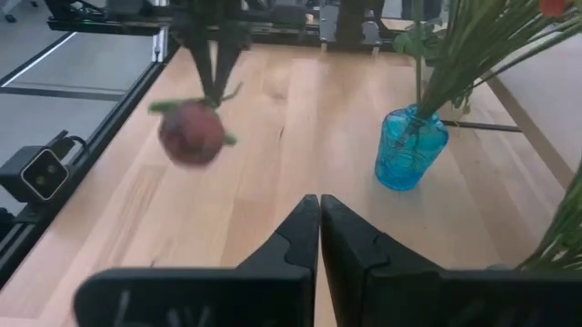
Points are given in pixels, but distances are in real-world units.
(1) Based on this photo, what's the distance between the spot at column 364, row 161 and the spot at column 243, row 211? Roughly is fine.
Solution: The 3D distance between the spot at column 364, row 161 and the spot at column 243, row 211 comes to 169 mm.
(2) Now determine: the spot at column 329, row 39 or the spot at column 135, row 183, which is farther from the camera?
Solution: Comparing the spot at column 135, row 183 and the spot at column 329, row 39, the more distant object is the spot at column 329, row 39.
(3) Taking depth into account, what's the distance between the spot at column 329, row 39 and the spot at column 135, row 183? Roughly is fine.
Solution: The straight-line distance between the spot at column 329, row 39 and the spot at column 135, row 183 is 448 mm.
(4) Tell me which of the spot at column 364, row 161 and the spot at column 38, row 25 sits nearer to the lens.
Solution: Of the spot at column 38, row 25 and the spot at column 364, row 161, the one nearer the lens is the spot at column 364, row 161.
